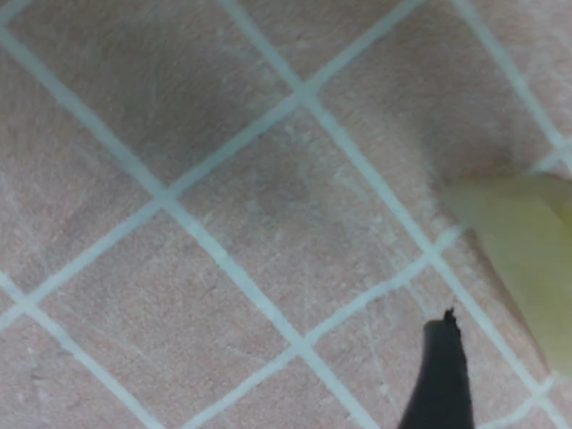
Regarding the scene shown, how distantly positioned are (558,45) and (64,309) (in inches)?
5.02

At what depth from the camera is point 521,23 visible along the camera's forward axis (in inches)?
5.61

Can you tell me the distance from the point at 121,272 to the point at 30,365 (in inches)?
1.22

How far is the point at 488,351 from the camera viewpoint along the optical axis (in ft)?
0.533

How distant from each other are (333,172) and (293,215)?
0.53 inches

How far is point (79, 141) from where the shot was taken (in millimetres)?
146

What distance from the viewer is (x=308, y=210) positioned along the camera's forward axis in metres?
0.152

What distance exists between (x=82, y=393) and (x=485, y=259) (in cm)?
10.1

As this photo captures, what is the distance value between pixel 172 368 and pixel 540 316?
89 mm

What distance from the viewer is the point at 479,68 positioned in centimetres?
14.4

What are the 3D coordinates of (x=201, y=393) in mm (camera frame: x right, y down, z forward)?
(-20, 44, 163)

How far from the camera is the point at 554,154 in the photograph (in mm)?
150

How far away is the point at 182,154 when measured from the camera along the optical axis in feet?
0.483

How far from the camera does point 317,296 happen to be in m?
0.157

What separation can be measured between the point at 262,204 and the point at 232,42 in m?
0.036

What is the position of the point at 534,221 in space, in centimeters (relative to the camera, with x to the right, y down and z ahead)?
(5.6, 0.2, 14.4)

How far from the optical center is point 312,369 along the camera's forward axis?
16.2cm

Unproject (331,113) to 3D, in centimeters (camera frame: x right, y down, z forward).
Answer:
(1.0, -2.3, 14.6)
